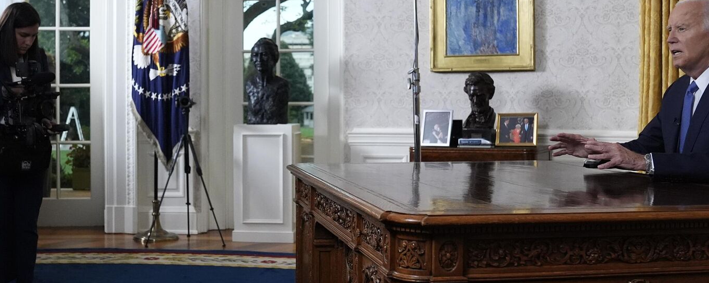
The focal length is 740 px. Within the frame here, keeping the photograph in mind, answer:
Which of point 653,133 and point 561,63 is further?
point 561,63

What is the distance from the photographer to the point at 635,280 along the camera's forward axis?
1.36 metres

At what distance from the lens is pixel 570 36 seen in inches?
200

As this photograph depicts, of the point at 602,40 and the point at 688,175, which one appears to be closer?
the point at 688,175

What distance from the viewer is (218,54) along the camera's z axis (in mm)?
5680

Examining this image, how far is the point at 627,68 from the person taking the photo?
198 inches

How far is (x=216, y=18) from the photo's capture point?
5.67 metres

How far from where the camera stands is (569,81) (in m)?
5.08

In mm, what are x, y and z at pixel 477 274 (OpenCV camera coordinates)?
(218, 236, 1306)

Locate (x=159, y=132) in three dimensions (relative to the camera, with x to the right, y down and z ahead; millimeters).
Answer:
(-1348, -64, 5157)

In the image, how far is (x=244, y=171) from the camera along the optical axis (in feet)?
17.0

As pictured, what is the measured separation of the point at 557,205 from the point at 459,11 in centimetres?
396

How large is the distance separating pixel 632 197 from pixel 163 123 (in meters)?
4.11

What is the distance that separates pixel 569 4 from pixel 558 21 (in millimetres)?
136

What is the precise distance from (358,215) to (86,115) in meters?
4.67

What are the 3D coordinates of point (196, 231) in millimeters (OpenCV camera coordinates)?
(-1161, 663, 5469)

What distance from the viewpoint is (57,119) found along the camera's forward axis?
5.79m

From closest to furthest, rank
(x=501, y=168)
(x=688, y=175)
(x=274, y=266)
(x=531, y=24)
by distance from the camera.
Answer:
(x=688, y=175) < (x=501, y=168) < (x=274, y=266) < (x=531, y=24)

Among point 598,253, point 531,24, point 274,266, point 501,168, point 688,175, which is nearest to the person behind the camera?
point 598,253

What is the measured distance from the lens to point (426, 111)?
16.5ft

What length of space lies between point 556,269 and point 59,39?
17.3ft

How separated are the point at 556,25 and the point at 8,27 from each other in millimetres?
3456

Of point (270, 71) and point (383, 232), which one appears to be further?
point (270, 71)
